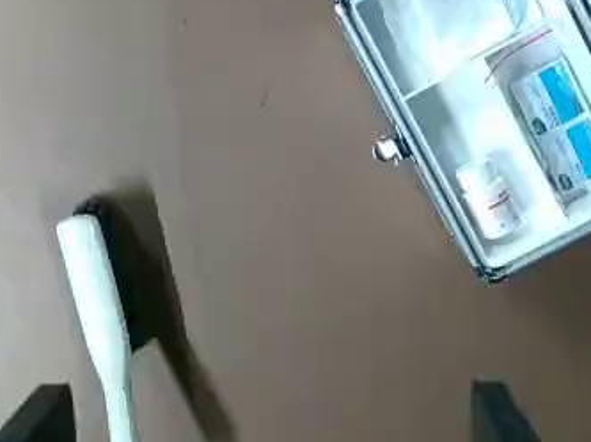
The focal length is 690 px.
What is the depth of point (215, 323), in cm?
64.8
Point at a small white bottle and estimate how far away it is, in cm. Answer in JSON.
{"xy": [485, 189], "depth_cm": 52.5}
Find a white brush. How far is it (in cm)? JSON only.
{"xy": [78, 233], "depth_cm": 60.1}
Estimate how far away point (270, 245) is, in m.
0.639
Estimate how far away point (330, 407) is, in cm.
65.2
